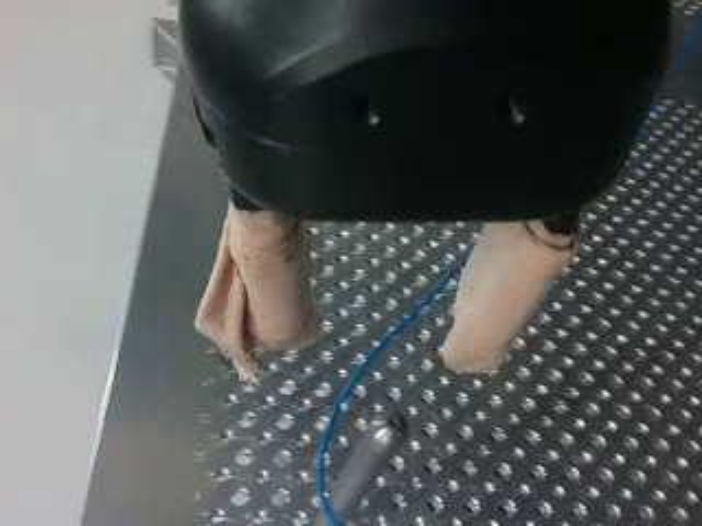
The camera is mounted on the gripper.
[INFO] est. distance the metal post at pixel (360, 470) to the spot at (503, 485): 168 mm
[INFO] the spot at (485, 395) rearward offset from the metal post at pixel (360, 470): 167 mm
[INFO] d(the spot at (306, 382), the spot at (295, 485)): 57 mm
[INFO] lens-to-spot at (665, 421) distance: 398 mm
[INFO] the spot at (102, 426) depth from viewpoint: 339 mm
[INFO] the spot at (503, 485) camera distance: 358 mm
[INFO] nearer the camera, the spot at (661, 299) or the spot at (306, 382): the spot at (306, 382)
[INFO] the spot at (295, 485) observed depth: 338 mm
